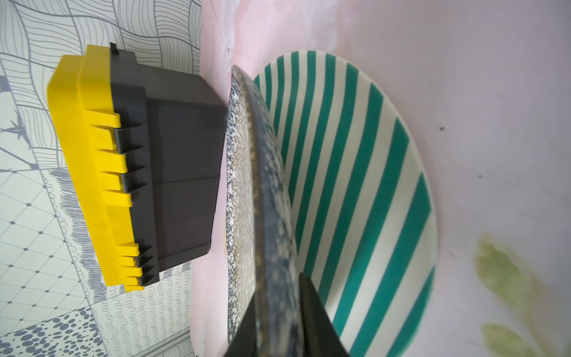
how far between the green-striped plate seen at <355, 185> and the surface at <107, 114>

around 23.9 cm

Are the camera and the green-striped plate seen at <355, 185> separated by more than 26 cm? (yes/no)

no

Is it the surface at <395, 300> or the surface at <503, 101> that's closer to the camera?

the surface at <503, 101>

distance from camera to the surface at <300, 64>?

around 16.0 cm

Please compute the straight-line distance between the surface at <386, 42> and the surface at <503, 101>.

around 6.1 cm

